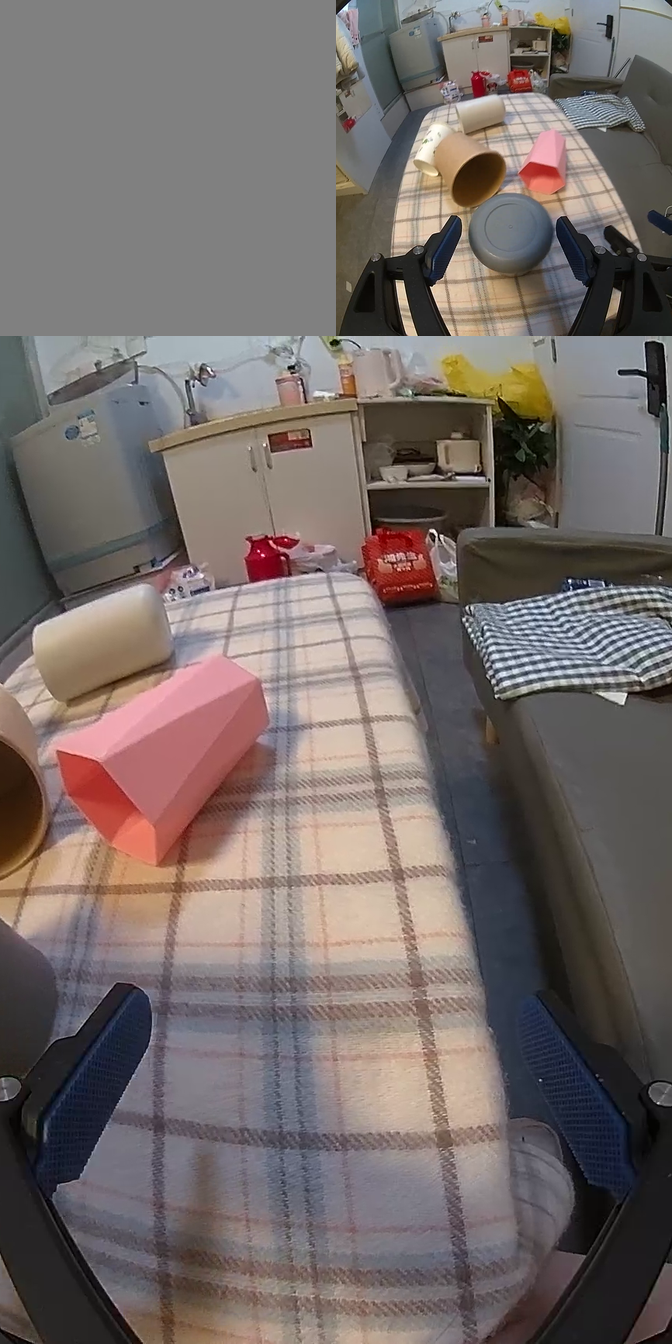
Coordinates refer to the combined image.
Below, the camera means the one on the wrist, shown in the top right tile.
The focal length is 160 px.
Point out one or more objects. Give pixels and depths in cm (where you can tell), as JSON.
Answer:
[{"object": "grey cup", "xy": [511, 238], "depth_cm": 10.6}, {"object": "cream cup", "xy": [481, 113], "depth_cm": 31.7}, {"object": "checked blanket", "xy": [488, 305], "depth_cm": 14.0}, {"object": "pink cup", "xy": [544, 165]}, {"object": "white printed cup", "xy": [431, 148], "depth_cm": 24.9}, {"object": "brown paper cup", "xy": [473, 173], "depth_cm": 26.9}]

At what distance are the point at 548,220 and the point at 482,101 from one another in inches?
11.27

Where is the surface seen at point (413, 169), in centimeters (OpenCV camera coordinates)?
(-18.7, 0.0, 29.5)

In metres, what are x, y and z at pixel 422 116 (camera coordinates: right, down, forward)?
(-0.890, -0.568, 1.522)

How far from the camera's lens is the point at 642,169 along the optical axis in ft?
1.643

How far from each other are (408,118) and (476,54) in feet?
3.413

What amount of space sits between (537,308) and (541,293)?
2.1 centimetres

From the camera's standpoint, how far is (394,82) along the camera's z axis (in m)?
1.295

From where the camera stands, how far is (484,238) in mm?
107

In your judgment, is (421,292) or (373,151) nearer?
(421,292)

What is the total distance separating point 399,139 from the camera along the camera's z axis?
129.2cm

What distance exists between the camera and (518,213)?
0.387 feet

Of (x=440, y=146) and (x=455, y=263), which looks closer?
(x=455, y=263)

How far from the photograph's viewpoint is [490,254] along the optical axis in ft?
0.329

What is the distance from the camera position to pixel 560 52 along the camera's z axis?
1.563 meters

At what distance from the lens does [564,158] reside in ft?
0.776

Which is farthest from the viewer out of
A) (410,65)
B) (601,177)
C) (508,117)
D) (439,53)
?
(439,53)

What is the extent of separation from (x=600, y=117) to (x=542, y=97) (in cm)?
44.8
